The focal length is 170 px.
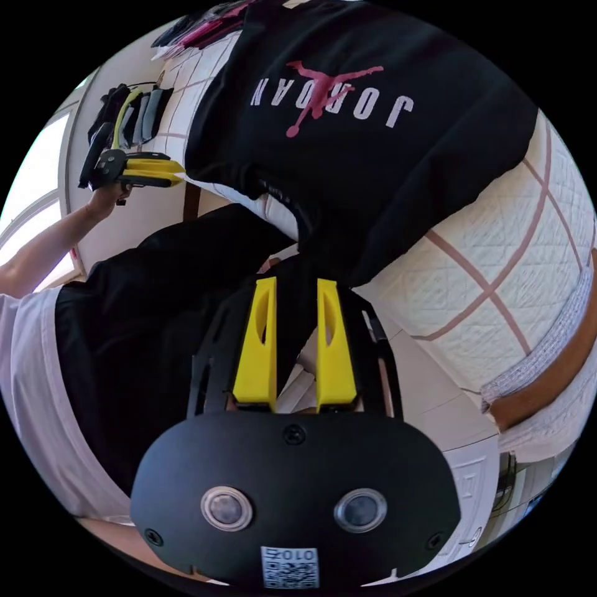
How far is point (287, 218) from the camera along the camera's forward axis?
0.642 feet

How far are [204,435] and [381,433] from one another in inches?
2.24

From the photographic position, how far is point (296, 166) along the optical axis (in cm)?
15.5

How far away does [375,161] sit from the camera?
115 mm

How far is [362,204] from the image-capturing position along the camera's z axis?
0.141 metres

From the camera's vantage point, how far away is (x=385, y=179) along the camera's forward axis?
119 mm

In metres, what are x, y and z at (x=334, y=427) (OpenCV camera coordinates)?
(0.012, 0.038, 0.046)

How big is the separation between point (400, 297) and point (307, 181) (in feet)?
0.500

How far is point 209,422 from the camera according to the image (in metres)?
0.045

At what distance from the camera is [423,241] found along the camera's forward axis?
0.393ft

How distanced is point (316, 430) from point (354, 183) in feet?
0.600

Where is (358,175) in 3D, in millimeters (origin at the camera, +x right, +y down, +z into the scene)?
(57, -119, 130)

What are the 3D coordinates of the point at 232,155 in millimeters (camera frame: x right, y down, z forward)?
(-89, -206, 180)

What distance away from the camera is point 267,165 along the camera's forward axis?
167mm

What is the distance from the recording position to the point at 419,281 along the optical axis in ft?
0.443

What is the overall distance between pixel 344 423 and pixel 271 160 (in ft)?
0.791

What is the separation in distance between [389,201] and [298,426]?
17.2 centimetres

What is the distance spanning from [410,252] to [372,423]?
14.1cm
